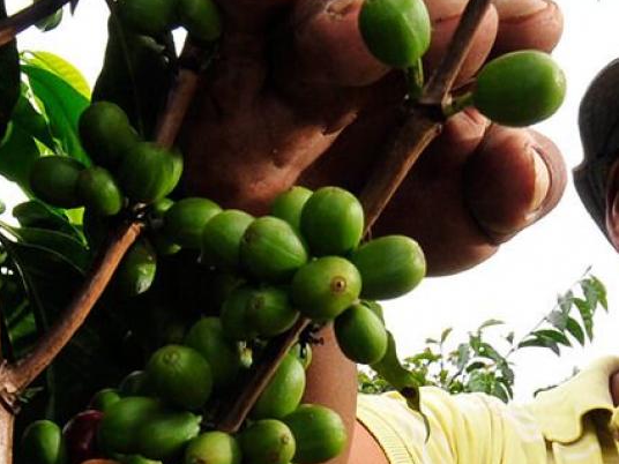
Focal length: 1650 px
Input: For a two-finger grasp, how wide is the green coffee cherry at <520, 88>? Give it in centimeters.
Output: 1.3 cm
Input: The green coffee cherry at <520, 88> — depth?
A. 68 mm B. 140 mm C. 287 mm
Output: C. 287 mm
